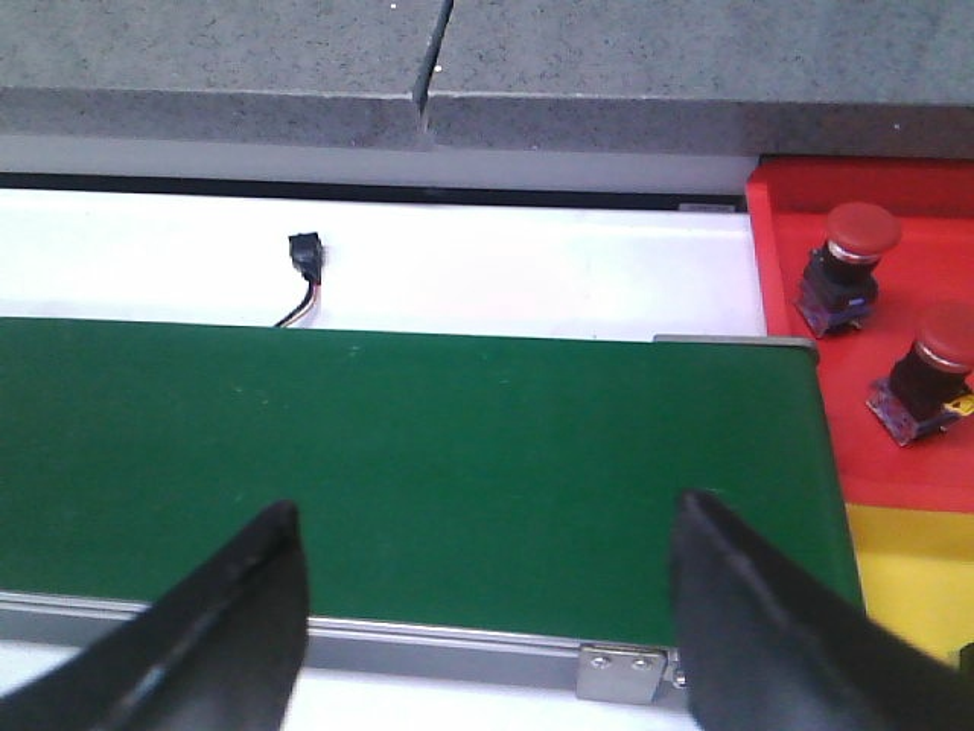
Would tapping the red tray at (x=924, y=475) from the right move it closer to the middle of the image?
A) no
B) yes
B) yes
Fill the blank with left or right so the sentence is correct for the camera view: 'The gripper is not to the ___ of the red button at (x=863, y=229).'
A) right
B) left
A) right
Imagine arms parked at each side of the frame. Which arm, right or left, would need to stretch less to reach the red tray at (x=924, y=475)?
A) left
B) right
B) right
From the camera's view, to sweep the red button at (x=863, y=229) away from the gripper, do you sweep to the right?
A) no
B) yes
B) yes
